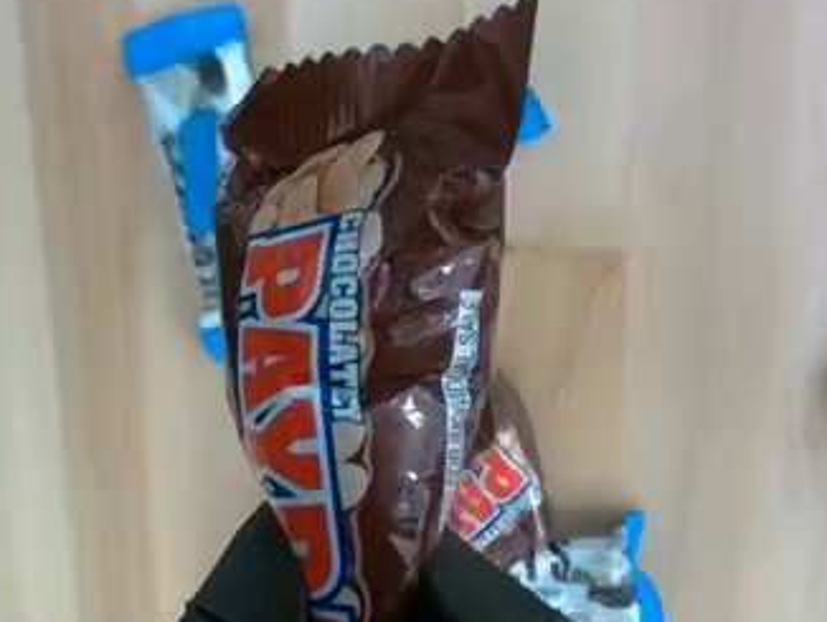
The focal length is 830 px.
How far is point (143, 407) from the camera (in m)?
0.247
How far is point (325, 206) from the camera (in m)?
0.085
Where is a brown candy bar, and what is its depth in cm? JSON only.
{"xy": [374, 130], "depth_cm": 8.7}
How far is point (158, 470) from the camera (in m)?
0.249
